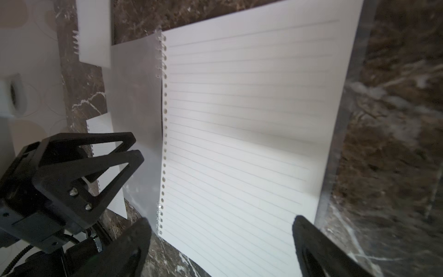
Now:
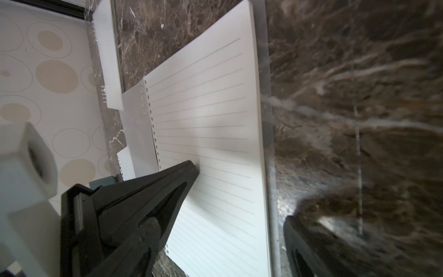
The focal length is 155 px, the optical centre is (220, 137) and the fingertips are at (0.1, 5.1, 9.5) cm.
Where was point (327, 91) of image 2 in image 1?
[430, 85]
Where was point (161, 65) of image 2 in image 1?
[198, 24]
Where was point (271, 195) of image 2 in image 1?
[328, 181]
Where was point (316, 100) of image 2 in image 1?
[413, 92]
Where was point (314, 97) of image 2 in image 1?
[411, 90]
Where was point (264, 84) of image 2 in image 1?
[351, 67]
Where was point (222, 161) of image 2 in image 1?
[269, 148]
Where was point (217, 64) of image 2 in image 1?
[295, 42]
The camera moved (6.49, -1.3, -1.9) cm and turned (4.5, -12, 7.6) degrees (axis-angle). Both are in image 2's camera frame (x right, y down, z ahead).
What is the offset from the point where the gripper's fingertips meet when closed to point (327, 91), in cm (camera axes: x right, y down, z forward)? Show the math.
Match in image 1: (430, 85)
Lens distortion: small
With the camera's turn undone = (430, 85) rotated by (-4.5, 12, -7.6) degrees = (534, 40)
Shift in x = 534 - 327 = 207 px
Pixels from centre = 534 - 220 = 314 px
Depth = (focal length * move right - pixels from centre * move ahead) / shift = (155 * 6.49 - 314 * (-1.9)) / 207 = (1005.95 - (-596.6)) / 207 = 1602.55 / 207 = 7.7 cm
Right of the camera = (x - centre x) * depth / focal length = (327 - 220) * 7.7 / 155 = 5.3 cm
Down from the camera = (y - centre y) * depth / focal length = (91 - 137) * 7.7 / 155 = -2.3 cm
Offset = (right, down, depth) - fingertips = (5.3, -2.3, 7.7) - (0.1, 5.1, 9.5) = (5.2, -7.4, -1.8) cm
If I closed now, would that point be between the fingertips? no
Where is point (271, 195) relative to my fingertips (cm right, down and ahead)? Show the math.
Match in image 1: (328, 181)
Lens distortion: small
With the camera's turn undone = (328, 181) rotated by (-4.5, 12, -7.6) degrees = (397, 184)
Shift in x = 397 - 271 = 126 px
Pixels from centre = 397 - 220 = 177 px
Depth = (focal length * move right - pixels from centre * move ahead) / shift = (155 * 6.49 - 177 * (-1.9)) / 126 = (1005.95 - (-336.3)) / 126 = 1342.25 / 126 = 10.7 cm
Right of the camera ~ 3.5 cm
Down from the camera ~ 3.8 cm
Offset = (right, down, depth) - fingertips = (3.5, 3.8, 10.7) - (0.1, 5.1, 9.5) = (3.4, -1.3, 1.2) cm
If I closed now, would that point be between the fingertips? no
